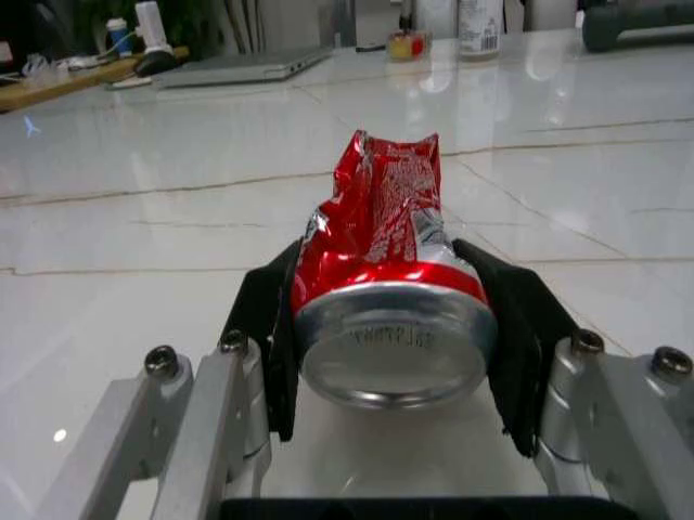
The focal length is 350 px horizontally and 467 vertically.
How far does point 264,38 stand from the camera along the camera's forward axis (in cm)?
249.7

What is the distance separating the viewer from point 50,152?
1.375ft

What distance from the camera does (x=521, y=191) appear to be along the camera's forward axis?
0.21 metres

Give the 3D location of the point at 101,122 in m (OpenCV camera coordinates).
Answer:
(-0.351, -0.153, 0.499)

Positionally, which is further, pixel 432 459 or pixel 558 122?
pixel 558 122

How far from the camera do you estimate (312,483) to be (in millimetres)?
103

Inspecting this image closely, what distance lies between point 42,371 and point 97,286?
4.9 centimetres

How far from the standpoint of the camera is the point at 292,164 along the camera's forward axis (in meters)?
0.28

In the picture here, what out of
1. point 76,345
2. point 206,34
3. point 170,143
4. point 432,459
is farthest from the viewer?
point 206,34

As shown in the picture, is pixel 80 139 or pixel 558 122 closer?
pixel 558 122

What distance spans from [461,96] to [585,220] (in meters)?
0.22

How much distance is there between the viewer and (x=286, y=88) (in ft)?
1.63

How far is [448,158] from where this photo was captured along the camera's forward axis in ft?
0.83

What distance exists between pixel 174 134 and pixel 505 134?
34.2 cm

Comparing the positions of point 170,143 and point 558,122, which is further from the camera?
point 170,143

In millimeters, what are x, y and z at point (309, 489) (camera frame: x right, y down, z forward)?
(-10, 49, 103)

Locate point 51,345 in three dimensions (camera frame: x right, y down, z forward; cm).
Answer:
(-13.6, 2.8, 16.0)

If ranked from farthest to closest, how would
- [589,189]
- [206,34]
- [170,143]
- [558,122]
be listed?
1. [206,34]
2. [170,143]
3. [558,122]
4. [589,189]

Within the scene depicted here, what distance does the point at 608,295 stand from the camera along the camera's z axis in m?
0.14

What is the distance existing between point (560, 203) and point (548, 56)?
340mm

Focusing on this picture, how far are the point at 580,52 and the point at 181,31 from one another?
8.461 ft

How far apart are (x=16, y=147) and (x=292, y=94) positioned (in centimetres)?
36.6

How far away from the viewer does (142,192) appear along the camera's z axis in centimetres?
28.2
